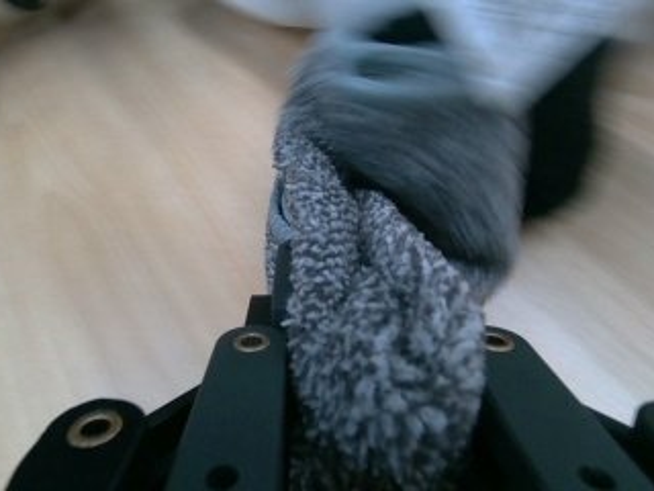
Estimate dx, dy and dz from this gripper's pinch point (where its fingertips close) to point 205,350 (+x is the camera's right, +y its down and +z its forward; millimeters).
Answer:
(-50, 33, 52)

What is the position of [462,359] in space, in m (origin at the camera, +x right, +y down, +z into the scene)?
(0.020, 0.017, 0.066)

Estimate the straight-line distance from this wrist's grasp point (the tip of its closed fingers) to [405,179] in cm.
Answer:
2.8

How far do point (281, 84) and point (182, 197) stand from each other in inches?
2.79

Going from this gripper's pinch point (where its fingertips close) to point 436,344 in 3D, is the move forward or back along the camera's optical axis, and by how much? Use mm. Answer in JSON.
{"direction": "back", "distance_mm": 46}

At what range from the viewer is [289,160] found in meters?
0.106

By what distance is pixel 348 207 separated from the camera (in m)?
0.092

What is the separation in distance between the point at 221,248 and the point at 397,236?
11.2 centimetres

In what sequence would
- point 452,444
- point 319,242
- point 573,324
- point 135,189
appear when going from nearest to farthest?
point 452,444 → point 319,242 → point 573,324 → point 135,189

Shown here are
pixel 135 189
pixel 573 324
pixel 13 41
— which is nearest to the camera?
pixel 573 324

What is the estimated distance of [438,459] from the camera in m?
0.061

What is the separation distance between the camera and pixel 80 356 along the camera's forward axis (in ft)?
0.566

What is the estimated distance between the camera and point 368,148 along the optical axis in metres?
0.099

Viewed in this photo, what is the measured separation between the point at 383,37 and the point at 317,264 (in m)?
0.057

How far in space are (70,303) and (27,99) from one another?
0.136 m

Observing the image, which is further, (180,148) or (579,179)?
(180,148)

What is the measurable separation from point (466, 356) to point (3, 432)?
0.607ft

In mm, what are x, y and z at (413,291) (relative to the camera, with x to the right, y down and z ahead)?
(14, 8, 74)

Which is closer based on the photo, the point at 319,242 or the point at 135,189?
the point at 319,242

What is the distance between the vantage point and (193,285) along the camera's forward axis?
0.176 metres

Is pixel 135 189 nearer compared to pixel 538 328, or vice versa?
pixel 538 328

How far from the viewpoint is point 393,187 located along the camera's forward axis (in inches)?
3.95

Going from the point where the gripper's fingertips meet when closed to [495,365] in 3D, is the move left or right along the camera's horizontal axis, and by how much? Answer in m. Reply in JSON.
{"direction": "right", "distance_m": 0.023}

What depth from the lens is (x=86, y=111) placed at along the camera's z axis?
0.749 ft

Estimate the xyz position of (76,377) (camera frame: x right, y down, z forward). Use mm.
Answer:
(-98, 52, 169)

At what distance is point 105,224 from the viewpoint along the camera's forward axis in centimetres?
19.6
